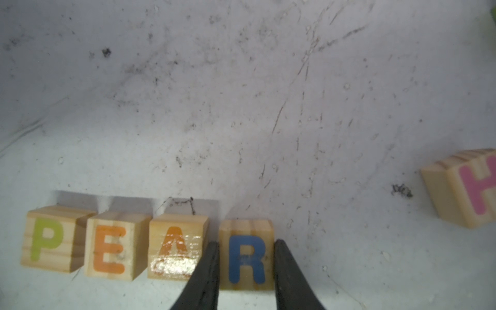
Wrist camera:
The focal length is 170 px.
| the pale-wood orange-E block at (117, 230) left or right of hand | left |
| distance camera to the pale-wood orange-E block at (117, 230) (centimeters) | 9.6 |
